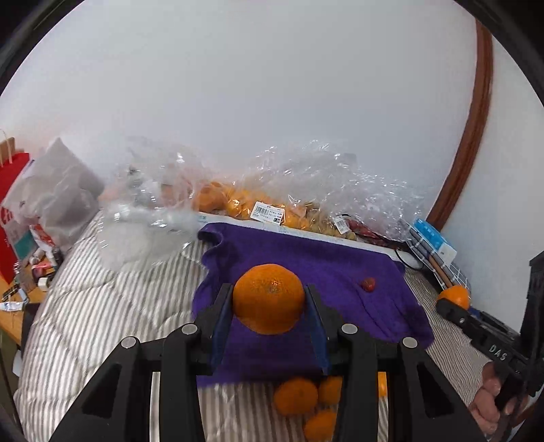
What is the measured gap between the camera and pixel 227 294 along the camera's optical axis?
0.344 feet

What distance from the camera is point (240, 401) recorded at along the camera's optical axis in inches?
5.96

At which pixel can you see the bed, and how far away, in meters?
(102,306), 0.176 meters

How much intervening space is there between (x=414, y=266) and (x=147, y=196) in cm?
54.7

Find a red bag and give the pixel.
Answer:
[5,182]

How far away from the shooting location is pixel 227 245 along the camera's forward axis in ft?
0.97

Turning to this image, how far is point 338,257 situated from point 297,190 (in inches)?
6.65

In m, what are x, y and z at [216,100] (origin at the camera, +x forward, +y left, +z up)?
(0.344, 0.105, 0.269)

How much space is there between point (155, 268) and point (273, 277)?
21.0 cm

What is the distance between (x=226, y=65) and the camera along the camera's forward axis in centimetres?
30.2

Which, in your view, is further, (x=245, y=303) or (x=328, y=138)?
(x=328, y=138)

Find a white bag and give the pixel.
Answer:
[54, 190]

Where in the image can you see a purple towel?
[306, 258]

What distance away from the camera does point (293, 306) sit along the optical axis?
4.10 inches

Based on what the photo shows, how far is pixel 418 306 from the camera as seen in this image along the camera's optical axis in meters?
0.27

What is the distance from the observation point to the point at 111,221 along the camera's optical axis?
0.18 metres

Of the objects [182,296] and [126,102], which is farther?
[126,102]

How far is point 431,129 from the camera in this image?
0.42 metres

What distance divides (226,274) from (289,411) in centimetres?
18.3

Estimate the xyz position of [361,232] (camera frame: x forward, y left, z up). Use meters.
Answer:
(0.475, -0.227, 0.008)

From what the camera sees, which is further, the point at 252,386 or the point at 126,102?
the point at 126,102
